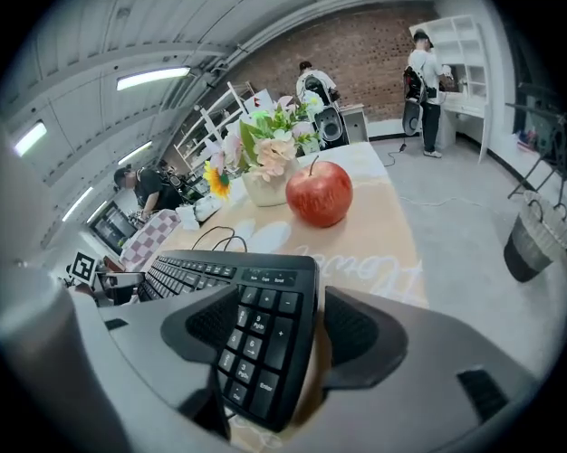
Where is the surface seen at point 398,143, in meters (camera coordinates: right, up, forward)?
(1.982, 1.398, 1.692)

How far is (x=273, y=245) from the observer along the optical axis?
18.9 centimetres

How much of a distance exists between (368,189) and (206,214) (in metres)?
0.400

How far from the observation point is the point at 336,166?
0.454 ft

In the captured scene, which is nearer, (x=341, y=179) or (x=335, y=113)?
(x=341, y=179)

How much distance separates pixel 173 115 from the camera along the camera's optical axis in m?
2.641

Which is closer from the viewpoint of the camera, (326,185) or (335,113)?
(326,185)

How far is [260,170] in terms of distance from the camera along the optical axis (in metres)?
0.200

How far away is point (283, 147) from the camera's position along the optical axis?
18.3 cm

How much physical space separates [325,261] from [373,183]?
153 millimetres

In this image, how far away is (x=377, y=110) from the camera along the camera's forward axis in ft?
5.462

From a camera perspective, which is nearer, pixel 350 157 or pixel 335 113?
pixel 350 157

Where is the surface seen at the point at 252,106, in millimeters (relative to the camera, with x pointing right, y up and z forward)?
(-543, 2120, 1884)

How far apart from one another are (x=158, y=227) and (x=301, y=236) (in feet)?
4.519

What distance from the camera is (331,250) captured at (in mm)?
147

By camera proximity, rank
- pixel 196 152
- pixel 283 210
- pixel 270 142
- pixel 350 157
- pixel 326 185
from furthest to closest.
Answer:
pixel 196 152
pixel 350 157
pixel 283 210
pixel 270 142
pixel 326 185

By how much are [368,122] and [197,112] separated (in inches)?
167.62

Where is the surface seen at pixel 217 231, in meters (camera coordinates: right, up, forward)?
(-0.147, -0.013, 0.288)

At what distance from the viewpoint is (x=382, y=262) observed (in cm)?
11.1

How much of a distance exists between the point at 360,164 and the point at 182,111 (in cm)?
518.8

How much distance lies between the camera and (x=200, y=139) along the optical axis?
3.112 meters

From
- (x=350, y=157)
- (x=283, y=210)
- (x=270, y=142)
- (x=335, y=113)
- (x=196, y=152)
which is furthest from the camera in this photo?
(x=196, y=152)

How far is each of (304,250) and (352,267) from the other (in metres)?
0.059
